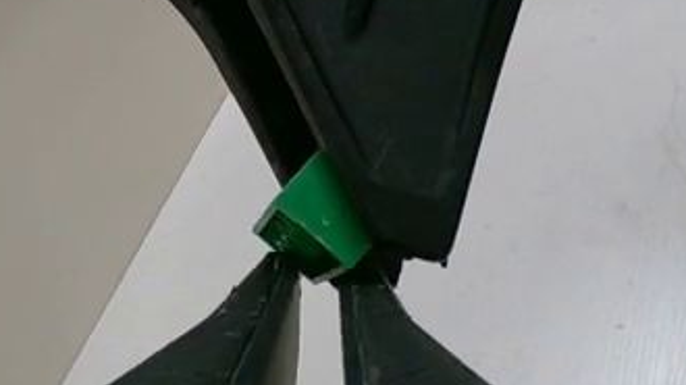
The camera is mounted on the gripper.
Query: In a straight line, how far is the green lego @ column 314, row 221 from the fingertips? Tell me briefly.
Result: approx 1.0 in
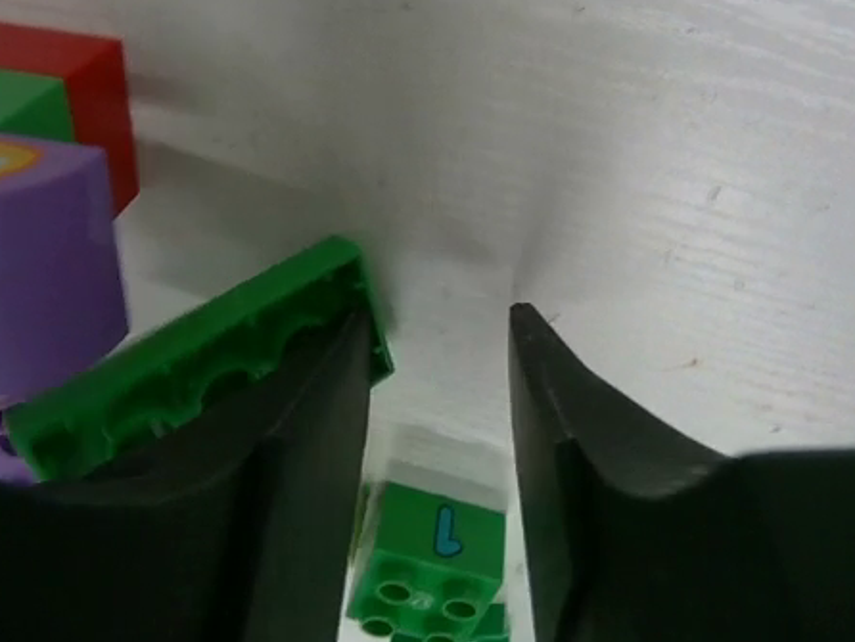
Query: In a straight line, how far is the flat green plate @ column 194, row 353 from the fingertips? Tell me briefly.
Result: approx 1.8 in
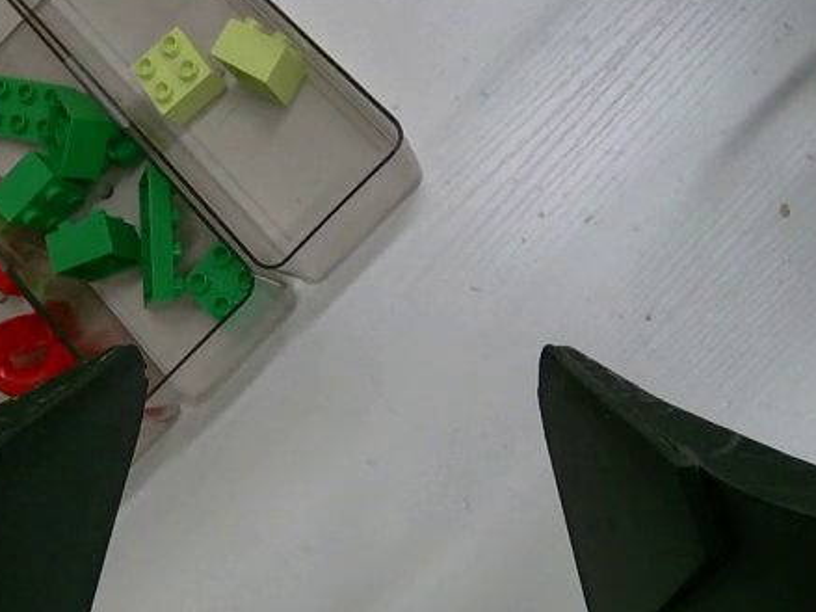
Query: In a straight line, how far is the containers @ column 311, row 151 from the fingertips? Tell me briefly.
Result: approx 8.4 in
